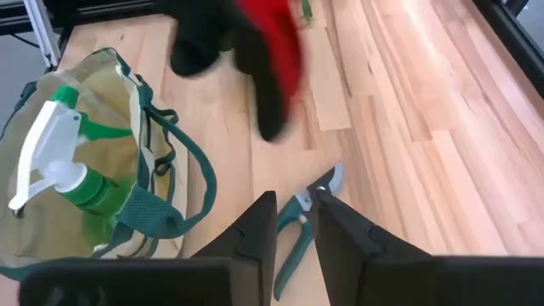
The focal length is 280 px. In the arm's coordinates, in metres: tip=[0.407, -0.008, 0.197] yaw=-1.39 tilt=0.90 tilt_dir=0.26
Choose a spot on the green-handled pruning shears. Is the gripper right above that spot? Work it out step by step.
Green-handled pruning shears: at (293, 257)
Going straight down, the gripper lands at: (300, 274)
Gap right in the image ≈ -0.007 m
Gap up in the image ≈ 0.013 m
Image right, in the arm's axes = (cos(yaw), sin(yaw)) = (cos(-1.39), sin(-1.39)) = (0.180, -0.984)
Image up, in the arm's axes = (-sin(yaw), cos(yaw)) = (0.984, 0.180)
Move = gap right × image right + gap up × image up = -0.007 × (0.180, -0.984) + 0.013 × (0.984, 0.180) = (0.012, 0.009) m
New position = tip + move = (0.407, -0.008) + (0.012, 0.009) = (0.419, 0.001) m
Distance to move = √(0.012² + 0.009²) = 0.015 m
Lined up (within 0.02 m)? 0.015 < 0.02, so yes
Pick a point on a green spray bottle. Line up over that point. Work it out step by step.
Green spray bottle: at (63, 170)
Going straight down, the gripper lands at: (300, 274)
Gap right in the image ≈ -0.171 m
Gap up in the image ≈ 0.054 m
Image right, in the arm's axes = (cos(yaw), sin(yaw)) = (cos(-1.39), sin(-1.39)) = (0.180, -0.984)
Image up, in the arm's axes = (-sin(yaw), cos(yaw)) = (0.984, 0.180)
Move = gap right × image right + gap up × image up = -0.171 × (0.180, -0.984) + 0.054 × (0.984, 0.180) = (0.022, 0.178) m
New position = tip + move = (0.407, -0.008) + (0.022, 0.178) = (0.429, 0.170) m
Distance to move = √(0.022² + 0.178²) = 0.179 m
Lined up before moving (within 0.02 m)? 0.179 ≥ 0.02, so no
